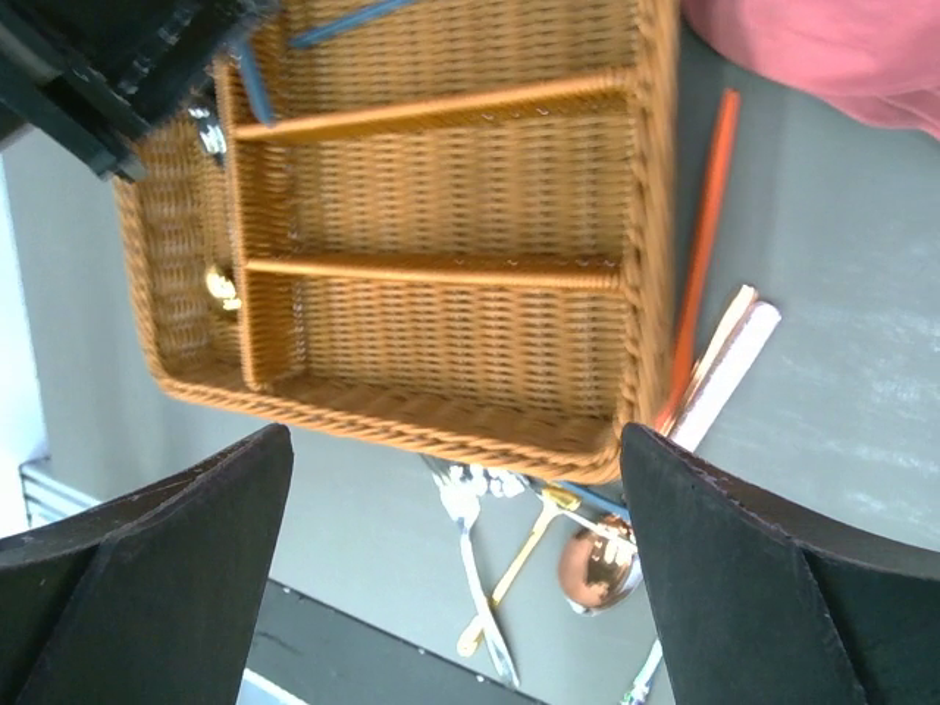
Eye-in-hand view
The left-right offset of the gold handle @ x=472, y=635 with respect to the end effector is 0.6 centimeters right.
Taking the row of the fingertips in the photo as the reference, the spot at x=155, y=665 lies below it.
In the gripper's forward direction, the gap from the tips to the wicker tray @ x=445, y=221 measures 21.8 centimeters.
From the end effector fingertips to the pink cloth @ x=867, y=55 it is 23.6 centimeters.
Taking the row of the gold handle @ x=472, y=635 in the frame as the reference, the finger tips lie above it.
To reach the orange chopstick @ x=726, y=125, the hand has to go right.
